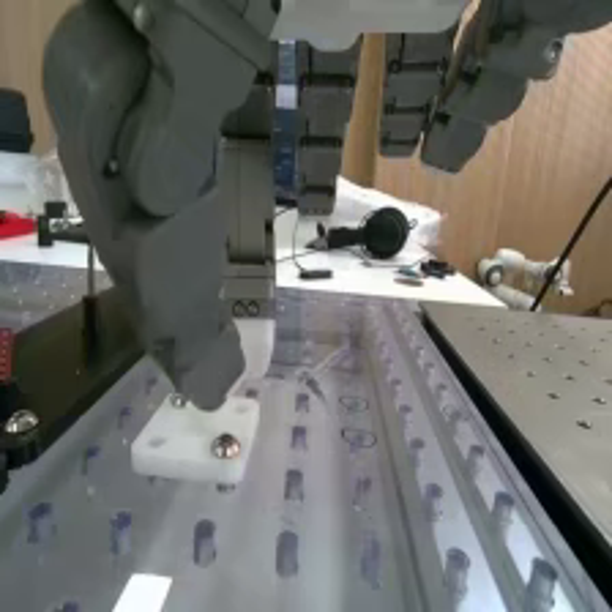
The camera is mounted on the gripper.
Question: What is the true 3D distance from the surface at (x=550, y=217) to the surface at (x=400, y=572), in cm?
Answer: I'd say 295.6 cm.

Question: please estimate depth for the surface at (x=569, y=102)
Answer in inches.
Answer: Around 94.4 in.

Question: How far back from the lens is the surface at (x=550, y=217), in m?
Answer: It's roughly 2.529 m from the lens.

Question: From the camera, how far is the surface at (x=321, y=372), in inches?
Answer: I'd estimate 8.2 in.

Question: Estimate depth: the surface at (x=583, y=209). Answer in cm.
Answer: Estimated at 251.0 cm.

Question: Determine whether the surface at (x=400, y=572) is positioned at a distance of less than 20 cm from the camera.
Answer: yes

